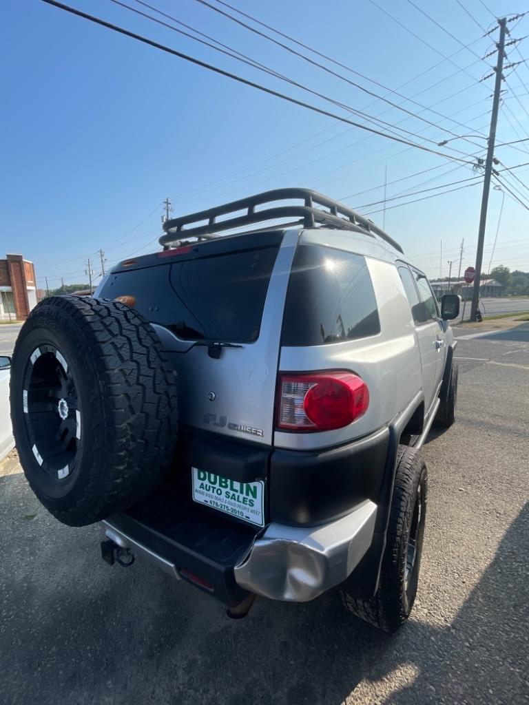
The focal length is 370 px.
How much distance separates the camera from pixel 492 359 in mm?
9758

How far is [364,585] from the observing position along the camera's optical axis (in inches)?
64.3

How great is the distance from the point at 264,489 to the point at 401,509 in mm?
756

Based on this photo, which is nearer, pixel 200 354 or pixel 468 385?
pixel 200 354

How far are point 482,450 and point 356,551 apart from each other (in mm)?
3337

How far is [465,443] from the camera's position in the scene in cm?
426

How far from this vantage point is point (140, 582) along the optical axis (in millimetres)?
2281

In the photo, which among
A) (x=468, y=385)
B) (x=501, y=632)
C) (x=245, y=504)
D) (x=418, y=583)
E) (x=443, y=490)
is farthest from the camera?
(x=468, y=385)

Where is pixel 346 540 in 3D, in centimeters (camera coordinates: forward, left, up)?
(138, -31, -71)

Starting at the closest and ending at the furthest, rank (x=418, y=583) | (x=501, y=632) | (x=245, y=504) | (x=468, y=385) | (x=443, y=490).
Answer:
1. (x=245, y=504)
2. (x=501, y=632)
3. (x=418, y=583)
4. (x=443, y=490)
5. (x=468, y=385)

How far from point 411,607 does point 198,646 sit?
1.14 metres

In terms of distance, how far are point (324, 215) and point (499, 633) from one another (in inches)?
94.1

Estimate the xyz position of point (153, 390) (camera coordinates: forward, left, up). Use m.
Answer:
(1.58, 0.48, -0.16)

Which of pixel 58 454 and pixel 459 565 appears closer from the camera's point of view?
pixel 58 454

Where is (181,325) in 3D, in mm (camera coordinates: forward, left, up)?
(1961, 442, 145)

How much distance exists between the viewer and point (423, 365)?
265cm

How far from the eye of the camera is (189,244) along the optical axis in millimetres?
2275

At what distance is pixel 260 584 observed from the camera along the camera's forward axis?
1.38 m

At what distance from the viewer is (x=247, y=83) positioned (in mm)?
6191

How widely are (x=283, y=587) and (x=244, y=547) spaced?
22 centimetres

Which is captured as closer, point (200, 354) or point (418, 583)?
point (200, 354)

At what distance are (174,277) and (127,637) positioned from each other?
6.32 feet

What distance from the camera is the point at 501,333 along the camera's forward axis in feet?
51.7
